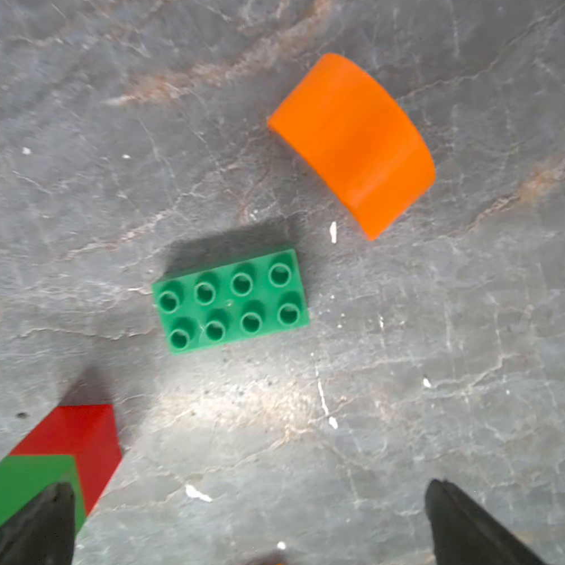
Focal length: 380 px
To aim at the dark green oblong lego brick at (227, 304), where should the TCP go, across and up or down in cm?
left by 1.2 cm, up by 1.0 cm
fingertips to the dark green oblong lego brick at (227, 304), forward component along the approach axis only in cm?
roughly 8.0 cm
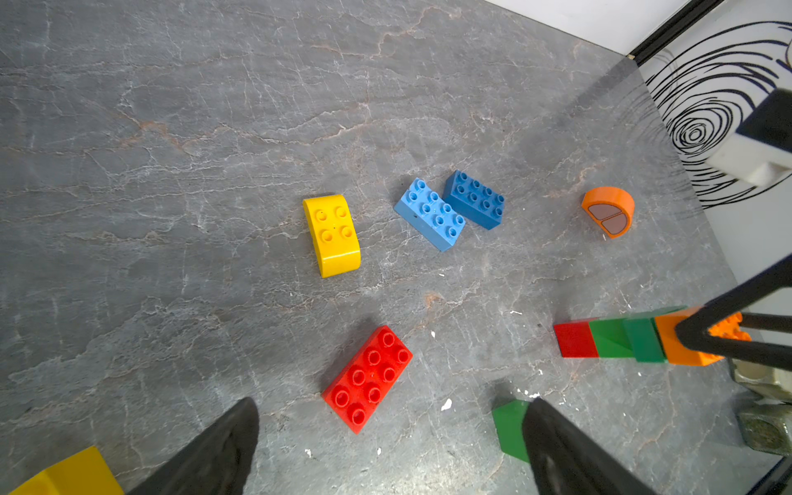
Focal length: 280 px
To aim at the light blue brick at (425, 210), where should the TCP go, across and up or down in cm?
right by 3.0 cm, up by 0.3 cm
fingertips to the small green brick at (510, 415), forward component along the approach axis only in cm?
roughly 8.5 cm
